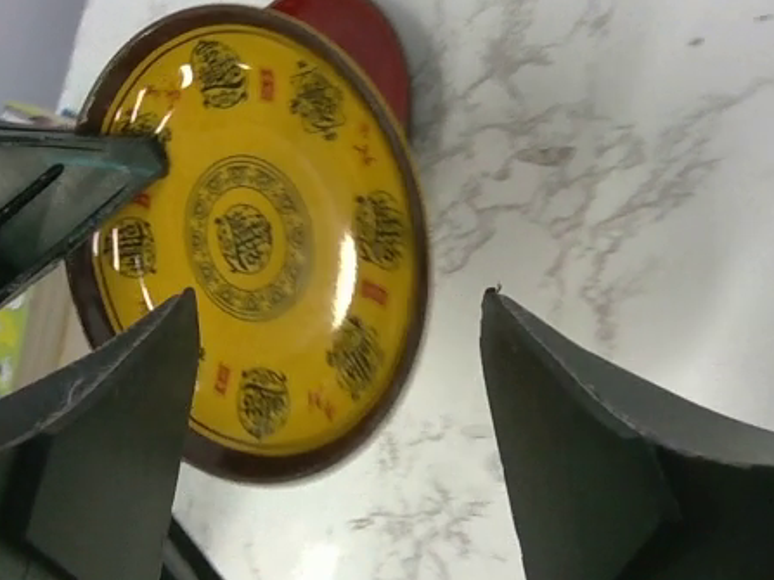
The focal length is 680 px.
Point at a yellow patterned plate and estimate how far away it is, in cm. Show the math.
Pixel: (284, 213)
Opposite edges: (248, 7), (248, 478)
Size in pixels = 478 - 7 = 471 px
Physical size ≈ 14.6 cm
Distance from the camera = focal length * physical size / size in pixels = 680 * 14.6 / 471 = 21.1 cm
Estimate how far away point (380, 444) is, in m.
0.335
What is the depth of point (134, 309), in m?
0.255
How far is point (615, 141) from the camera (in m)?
0.270
